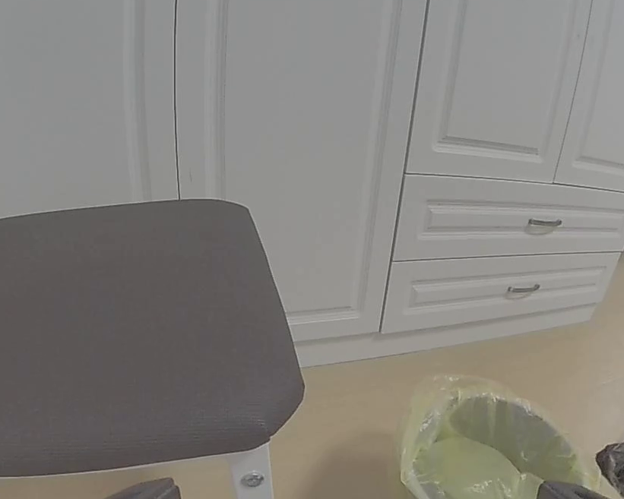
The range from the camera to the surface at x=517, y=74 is 0.69 metres.
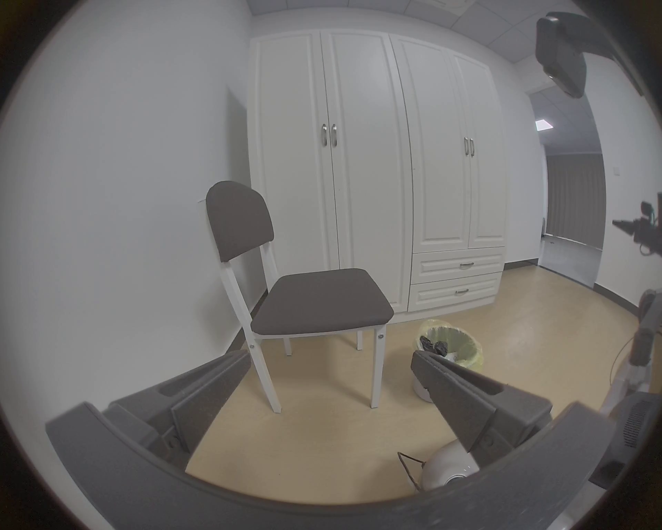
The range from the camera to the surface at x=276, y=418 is 0.53 metres.
